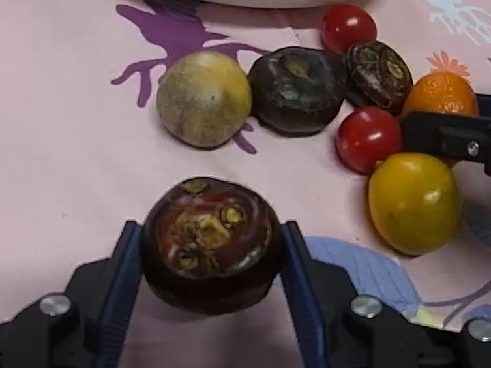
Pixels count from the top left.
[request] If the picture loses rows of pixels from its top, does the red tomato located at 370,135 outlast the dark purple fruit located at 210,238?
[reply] no
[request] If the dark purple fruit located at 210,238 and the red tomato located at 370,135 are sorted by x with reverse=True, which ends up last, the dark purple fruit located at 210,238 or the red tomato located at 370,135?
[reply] the dark purple fruit
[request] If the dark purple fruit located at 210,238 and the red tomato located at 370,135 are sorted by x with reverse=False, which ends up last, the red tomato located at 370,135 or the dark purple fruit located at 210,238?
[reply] the red tomato
